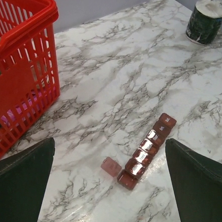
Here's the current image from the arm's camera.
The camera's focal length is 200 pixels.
<question>Determine if the end effector, advanced 0.073 m along its pointing direction, would still be short of the strip at (x=149, y=144). (yes/no)</question>
<answer>yes</answer>
<question>Determine if the end effector, advanced 0.19 m along its pointing direction, would still be short of the pink lid at (x=111, y=166). (yes/no)</question>
<answer>no</answer>
<question>Determine if the end effector, advanced 0.5 m along its pointing direction, would still be short of the red basket at (x=31, y=80). (yes/no)</question>
<answer>no</answer>
